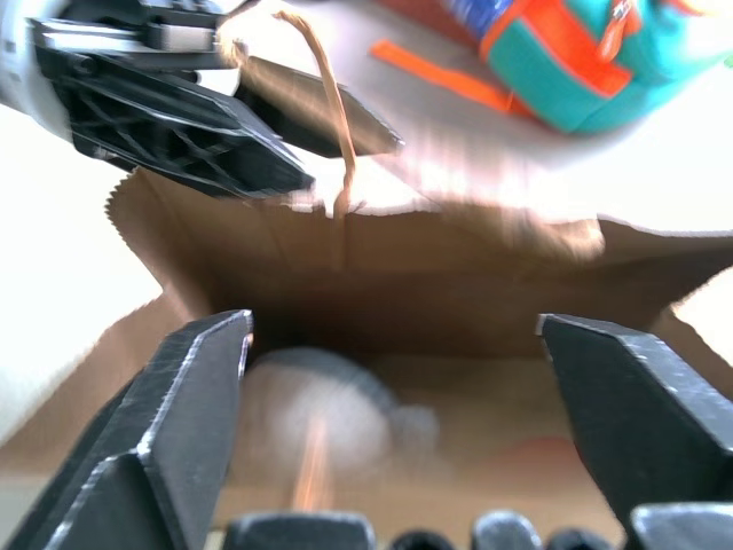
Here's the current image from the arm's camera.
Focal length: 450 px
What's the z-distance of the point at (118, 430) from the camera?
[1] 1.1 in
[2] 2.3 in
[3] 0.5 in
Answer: [2]
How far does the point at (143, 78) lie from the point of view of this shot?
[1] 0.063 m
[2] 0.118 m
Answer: [2]
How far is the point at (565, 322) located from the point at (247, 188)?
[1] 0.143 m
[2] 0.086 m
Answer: [2]
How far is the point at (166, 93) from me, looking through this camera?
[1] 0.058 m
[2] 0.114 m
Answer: [2]
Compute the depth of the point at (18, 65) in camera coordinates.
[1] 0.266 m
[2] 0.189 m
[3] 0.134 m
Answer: [3]
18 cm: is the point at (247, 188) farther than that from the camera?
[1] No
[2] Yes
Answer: [1]
